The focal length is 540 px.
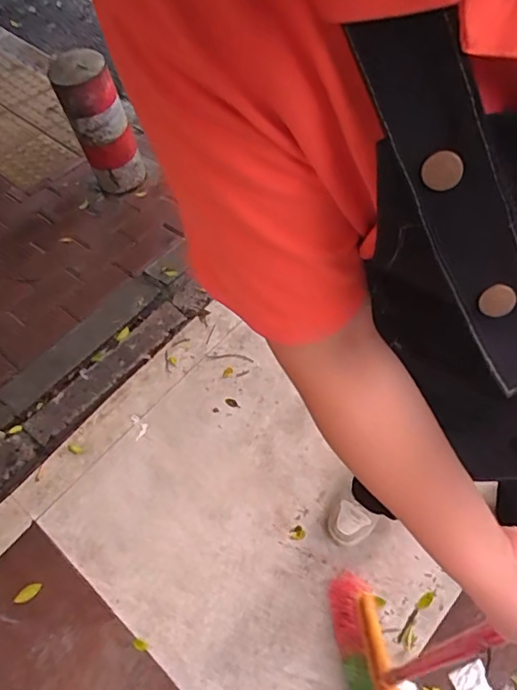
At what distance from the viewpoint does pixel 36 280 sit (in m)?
1.473

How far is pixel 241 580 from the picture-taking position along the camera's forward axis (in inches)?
42.94

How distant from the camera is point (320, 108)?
21.3 centimetres

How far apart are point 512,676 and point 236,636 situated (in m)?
0.502

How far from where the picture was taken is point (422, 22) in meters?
0.179

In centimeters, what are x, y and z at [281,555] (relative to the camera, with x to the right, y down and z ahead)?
(4.6, 43.1, 111.3)

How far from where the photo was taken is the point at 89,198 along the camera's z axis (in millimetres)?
1620

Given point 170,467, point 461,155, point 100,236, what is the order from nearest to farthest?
point 461,155 < point 170,467 < point 100,236

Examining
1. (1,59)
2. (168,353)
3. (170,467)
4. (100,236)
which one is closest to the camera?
(170,467)

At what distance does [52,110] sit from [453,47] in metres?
1.989

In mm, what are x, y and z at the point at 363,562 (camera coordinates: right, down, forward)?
(210, 436, 1089)

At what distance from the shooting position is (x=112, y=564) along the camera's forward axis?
44.14 inches

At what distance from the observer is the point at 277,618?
3.476ft

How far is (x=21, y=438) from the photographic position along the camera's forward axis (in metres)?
1.224

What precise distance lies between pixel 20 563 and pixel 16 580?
3.3 cm

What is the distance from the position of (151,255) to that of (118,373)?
14.47 inches

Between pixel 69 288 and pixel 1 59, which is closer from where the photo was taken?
pixel 69 288

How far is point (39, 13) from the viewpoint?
218.1cm

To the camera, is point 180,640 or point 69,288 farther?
point 69,288

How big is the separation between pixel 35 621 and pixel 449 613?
32.06 inches

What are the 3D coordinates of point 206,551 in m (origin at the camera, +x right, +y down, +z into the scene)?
(-0.107, 0.425, 1.121)

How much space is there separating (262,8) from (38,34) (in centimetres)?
231.4

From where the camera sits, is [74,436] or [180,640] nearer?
[180,640]
